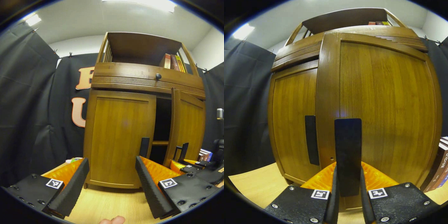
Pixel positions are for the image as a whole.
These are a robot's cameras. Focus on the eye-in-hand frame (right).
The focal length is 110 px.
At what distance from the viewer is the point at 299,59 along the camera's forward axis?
0.944 feet

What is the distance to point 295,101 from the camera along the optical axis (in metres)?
0.30

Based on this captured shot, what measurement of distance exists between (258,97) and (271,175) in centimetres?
79.3

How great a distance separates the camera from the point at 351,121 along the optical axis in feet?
0.35

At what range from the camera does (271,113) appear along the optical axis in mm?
333

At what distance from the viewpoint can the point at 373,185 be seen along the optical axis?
0.227 feet

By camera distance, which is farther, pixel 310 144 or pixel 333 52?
pixel 310 144

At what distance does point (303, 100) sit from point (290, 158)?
0.24 meters

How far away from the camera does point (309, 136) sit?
23.3cm

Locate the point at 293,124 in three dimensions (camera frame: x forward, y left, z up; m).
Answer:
(0.301, 0.132, -0.043)

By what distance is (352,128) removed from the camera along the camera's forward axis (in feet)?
0.35

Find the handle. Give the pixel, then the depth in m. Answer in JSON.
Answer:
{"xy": [347, 147], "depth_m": 0.109}

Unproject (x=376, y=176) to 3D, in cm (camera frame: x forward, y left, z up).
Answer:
(8.4, -4.2, -8.0)

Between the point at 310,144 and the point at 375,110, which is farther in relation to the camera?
the point at 310,144

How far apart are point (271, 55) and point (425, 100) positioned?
146.5 centimetres

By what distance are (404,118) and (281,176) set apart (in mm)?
697

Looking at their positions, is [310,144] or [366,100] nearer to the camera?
[366,100]

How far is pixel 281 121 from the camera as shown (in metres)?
0.32
